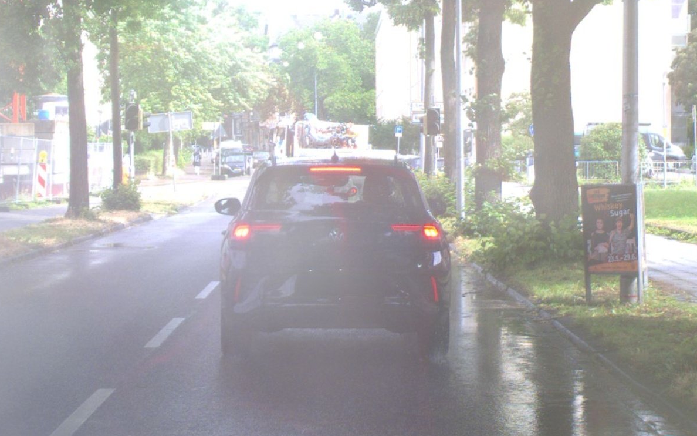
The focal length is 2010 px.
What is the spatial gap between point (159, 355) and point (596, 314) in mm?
5282

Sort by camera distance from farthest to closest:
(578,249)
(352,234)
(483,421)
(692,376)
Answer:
(578,249) → (352,234) → (692,376) → (483,421)

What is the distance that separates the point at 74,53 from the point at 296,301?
29.3 metres

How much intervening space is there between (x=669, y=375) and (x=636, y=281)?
6.15 metres

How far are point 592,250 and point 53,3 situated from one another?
69.3 feet

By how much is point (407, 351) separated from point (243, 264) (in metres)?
1.37

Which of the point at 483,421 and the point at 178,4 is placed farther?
the point at 178,4

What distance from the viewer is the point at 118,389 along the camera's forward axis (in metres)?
14.5

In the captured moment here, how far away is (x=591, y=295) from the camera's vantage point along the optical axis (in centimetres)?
2210

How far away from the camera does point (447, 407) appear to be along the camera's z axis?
1457 cm

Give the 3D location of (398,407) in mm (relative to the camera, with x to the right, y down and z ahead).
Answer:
(318, 1204, 12897)

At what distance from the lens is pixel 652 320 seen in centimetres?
1871

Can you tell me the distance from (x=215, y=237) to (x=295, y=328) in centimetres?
89

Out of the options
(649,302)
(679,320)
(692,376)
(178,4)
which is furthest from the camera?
(178,4)

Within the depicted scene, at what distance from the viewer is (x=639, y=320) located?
60.9ft

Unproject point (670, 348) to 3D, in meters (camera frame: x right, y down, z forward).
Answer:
(2.54, 1.02, 15.89)

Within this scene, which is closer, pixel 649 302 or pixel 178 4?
pixel 649 302

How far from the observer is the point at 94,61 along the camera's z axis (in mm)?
44949

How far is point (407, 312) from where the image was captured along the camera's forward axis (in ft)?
48.3

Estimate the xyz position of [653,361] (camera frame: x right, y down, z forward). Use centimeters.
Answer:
(226, 106, 1492)

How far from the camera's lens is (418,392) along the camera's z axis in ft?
47.9

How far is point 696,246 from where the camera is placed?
35.2 m

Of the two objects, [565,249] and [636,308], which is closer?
[636,308]
